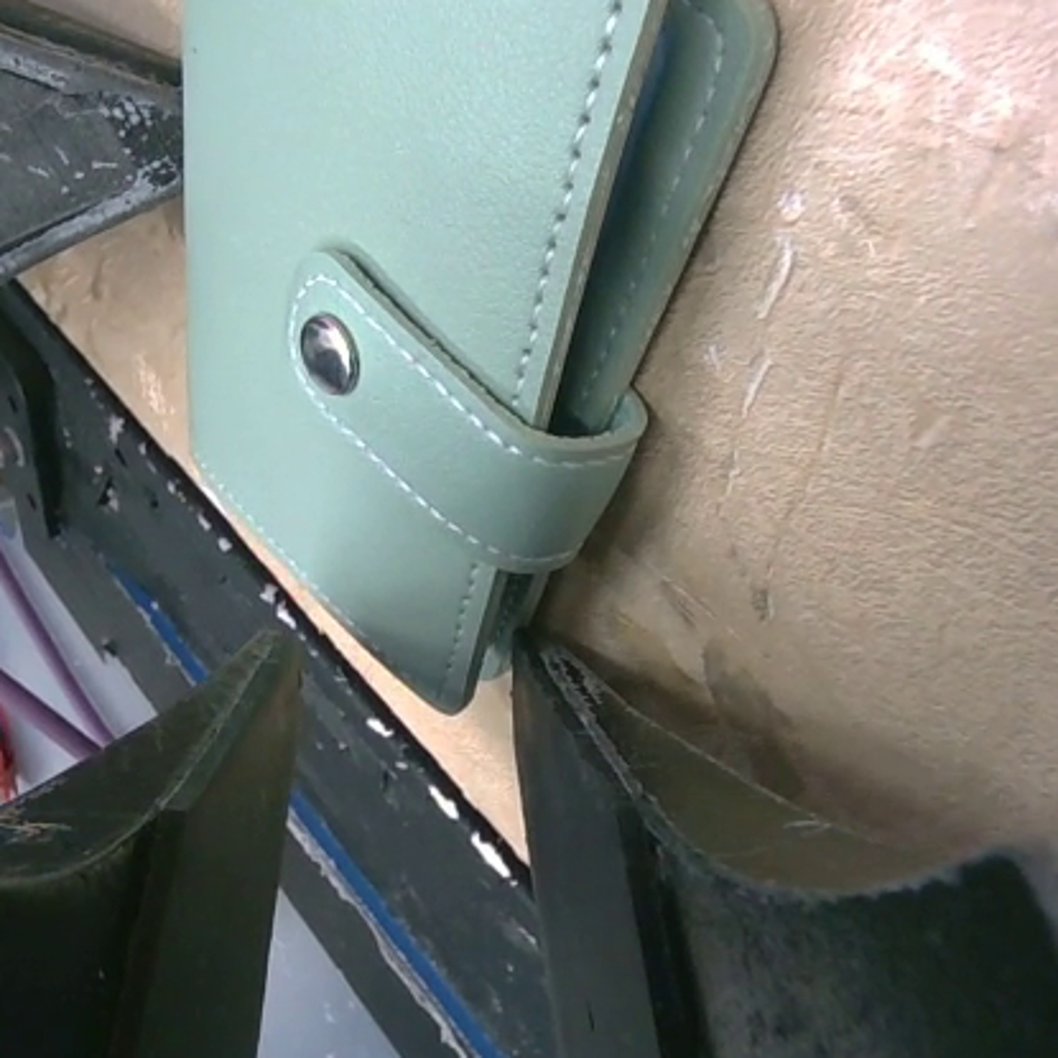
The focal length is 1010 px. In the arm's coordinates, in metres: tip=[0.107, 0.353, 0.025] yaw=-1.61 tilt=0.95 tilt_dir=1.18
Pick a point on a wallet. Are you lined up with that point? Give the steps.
Wallet: at (467, 115)
Going straight down, the gripper lands at: (400, 653)
Offset right in the picture ≈ 0.016 m
Offset up in the picture ≈ 0.079 m
Picture right, in the arm's axes = (cos(yaw), sin(yaw)) = (cos(-1.61), sin(-1.61)) = (-0.039, -0.999)
Picture up, in the arm's axes = (-sin(yaw), cos(yaw)) = (0.999, -0.039)
Move = offset right × picture right + offset up × picture up = 0.016 × (-0.039, -0.999) + 0.079 × (0.999, -0.039) = (0.078, -0.019) m
Target = tip + move = (0.107, 0.353) + (0.078, -0.019) = (0.185, 0.334) m
Length of the move = √(0.078² + (-0.019)²) = 0.080 m
Lined up (within 0.02 m)? 0.080 ≥ 0.02, so no
